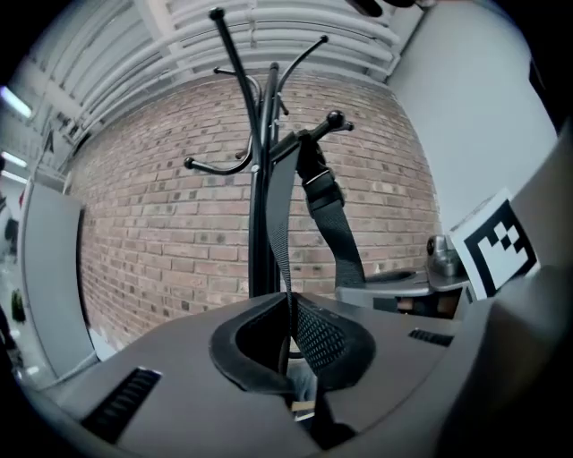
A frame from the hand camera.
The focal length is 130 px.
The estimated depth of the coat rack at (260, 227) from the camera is 17.2 centimeters.
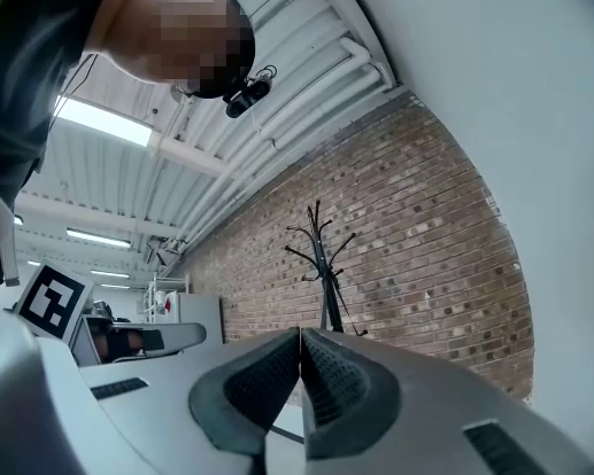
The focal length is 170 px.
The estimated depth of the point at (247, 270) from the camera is 180.5 centimeters.
